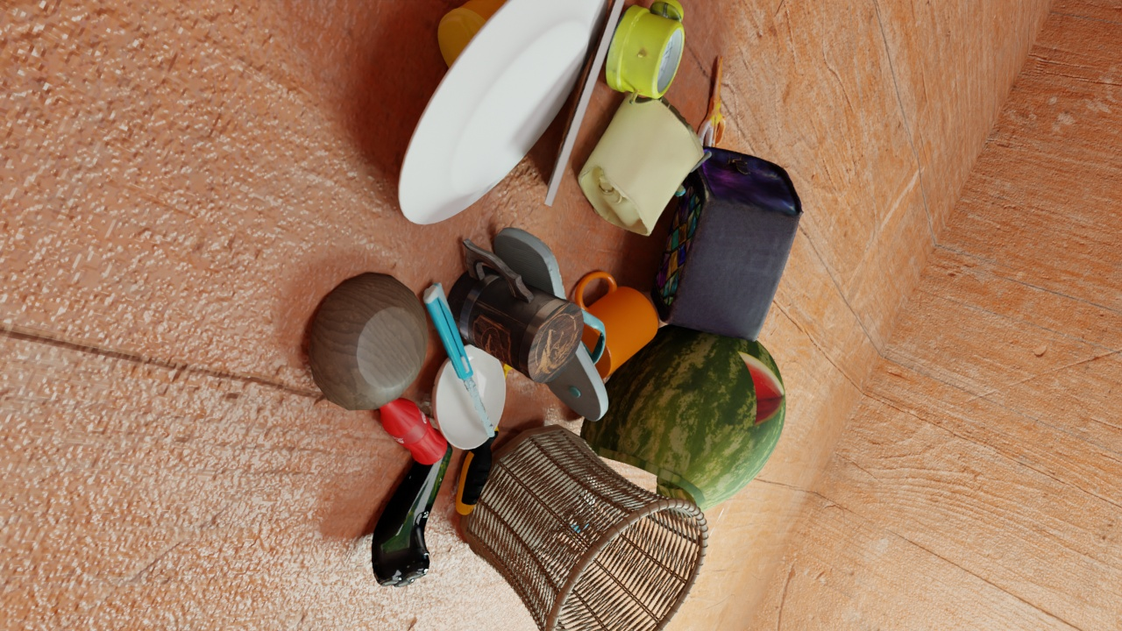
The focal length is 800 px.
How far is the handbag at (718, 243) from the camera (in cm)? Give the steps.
Opposite edges: (752, 156), (704, 332)
Physical size across the line of sight: about 22.9 cm
Apparent size = sqrt((752 - 704)^2 + (332 - 156)^2) = 182 px
Depth = focal length * physical size / apparent size = 800 * 22.9 / 182 = 100.7 cm
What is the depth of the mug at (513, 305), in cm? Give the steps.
Opposite edges: (454, 283), (575, 352)
Physical size across the line of sight: about 12.9 cm
Apparent size = sqrt((575 - 454)^2 + (352 - 283)^2) = 139 px
Depth = focal length * physical size / apparent size = 800 * 12.9 / 139 = 74.2 cm
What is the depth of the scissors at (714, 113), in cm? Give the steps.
Opposite edges: (722, 59), (702, 143)
Physical size across the line of sight: about 10.9 cm
Apparent size = sqrt((722 - 702)^2 + (143 - 59)^2) = 86 px
Depth = focal length * physical size / apparent size = 800 * 10.9 / 86 = 101.4 cm
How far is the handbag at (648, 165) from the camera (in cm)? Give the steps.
Opposite edges: (675, 109), (601, 217)
Physical size across the line of sight: about 14.0 cm
Apparent size = sqrt((675 - 601)^2 + (217 - 109)^2) = 131 px
Depth = focal length * physical size / apparent size = 800 * 14.0 / 131 = 85.5 cm
